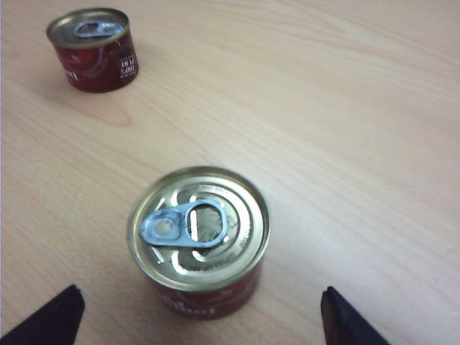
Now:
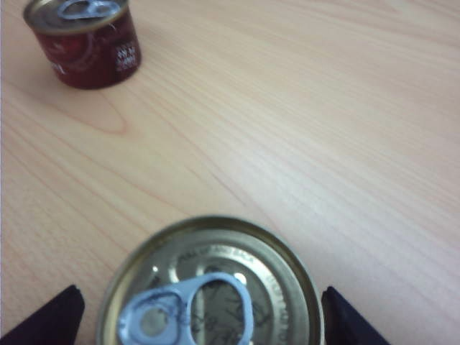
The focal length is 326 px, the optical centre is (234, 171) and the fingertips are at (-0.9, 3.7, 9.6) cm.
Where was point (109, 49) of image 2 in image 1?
[115, 60]
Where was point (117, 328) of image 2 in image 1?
[139, 232]
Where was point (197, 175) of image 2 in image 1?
[187, 155]
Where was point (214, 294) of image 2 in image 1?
[202, 212]
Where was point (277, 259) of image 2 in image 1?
[244, 192]
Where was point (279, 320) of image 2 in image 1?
[244, 225]
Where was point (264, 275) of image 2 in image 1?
[235, 201]
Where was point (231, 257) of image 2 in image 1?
[213, 192]
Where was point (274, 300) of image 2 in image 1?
[241, 214]
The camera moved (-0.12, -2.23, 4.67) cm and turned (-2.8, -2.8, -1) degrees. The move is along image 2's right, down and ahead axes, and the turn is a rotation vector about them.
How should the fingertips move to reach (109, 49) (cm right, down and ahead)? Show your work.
Same point in image 1: (115, 60)
Lens distortion: small
With the camera's turn undone = (115, 60) rotated by (2.8, 2.8, 1) degrees = (133, 42)
Parallax in x = 133 - 109 = 24 px
Pixels from centre = 133 - 234 = -101 px
Depth = (focal length * move right - pixels from centre * move ahead) / parallax = (326 * (-0.12) - (-101) * 4.67) / 24 = (-39.12 - (-471.67)) / 24 = 432.55 / 24 = 18.0 cm
Right of the camera = (x - centre x) * depth / focal length = (109 - 234) * 18.0 / 326 = -6.9 cm
Down from the camera = (y - centre y) * depth / focal length = (49 - 171) * 18.0 / 326 = -6.7 cm
From the fingertips = (right, down, depth) - fingertips = (-6.9, -6.7, 18.0) - (-0.9, 3.7, 9.6) = (-6.0, -10.4, 8.4) cm
Between the fingers? no
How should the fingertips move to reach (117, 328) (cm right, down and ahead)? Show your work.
Same point in image 1: (139, 232)
Lens distortion: small
With the camera's turn undone = (139, 232) rotated by (2.8, 2.8, 1) degrees = (156, 213)
Parallax in y = 213 - 328 = -115 px
Pixels from centre = 213 - 171 = 42 px
Depth = (focal length * move down - pixels from centre * move ahead) / parallax = (326 * (-2.23) - 42 * 4.67) / (-115) = (-726.98 - 196.14) / (-115) = -923.12 / (-115) = 8.0 cm
Right of the camera = (x - centre x) * depth / focal length = (117 - 234) * 8.0 / 326 = -2.9 cm
Down from the camera = (y - centre y) * depth / focal length = (328 - 171) * 8.0 / 326 = 3.9 cm
From the fingertips = (right, down, depth) - fingertips = (-2.9, 3.9, 8.0) - (-0.9, 3.7, 9.6) = (-2.0, 0.2, -1.6) cm
Between the fingers? yes
